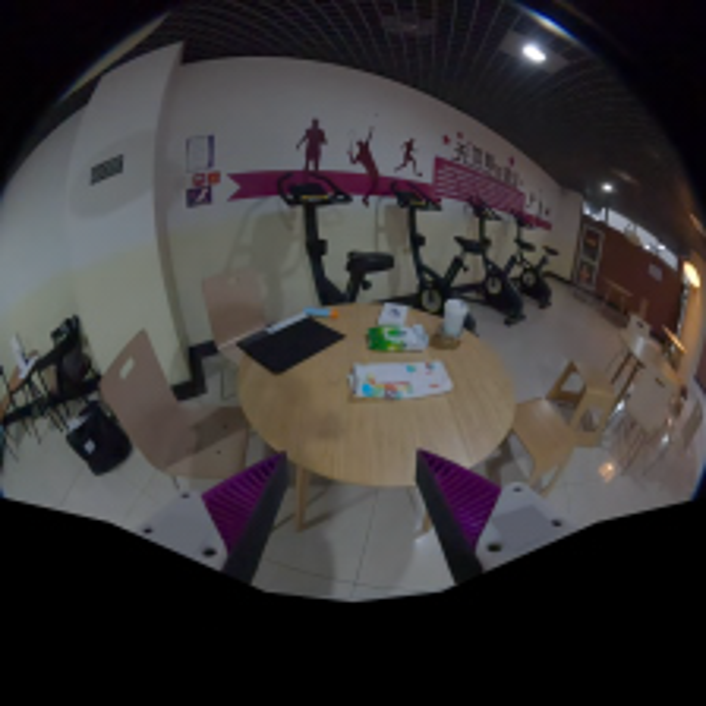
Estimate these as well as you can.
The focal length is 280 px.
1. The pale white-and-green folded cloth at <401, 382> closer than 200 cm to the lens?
yes
